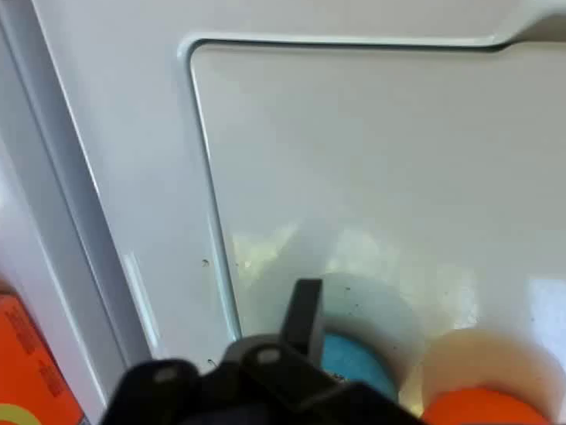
Give the 3D distance separating point (49, 30) and point (441, 184). Round it. 25 centimetres.
distance from camera to point (49, 30)? Round it. 36 centimetres.
Distance of point (522, 149) from the lens? Round it. 29 centimetres.
the depth at point (405, 213)? Round it. 33 centimetres.
What is the distance between the camera and point (513, 220)? Round it. 31 centimetres.
Tell me if point (168, 169) is farther away than point (441, 184). Write 1 for yes and 0 for no. 1
What's the distance to point (428, 419) from the camera position? Round it. 39 centimetres.
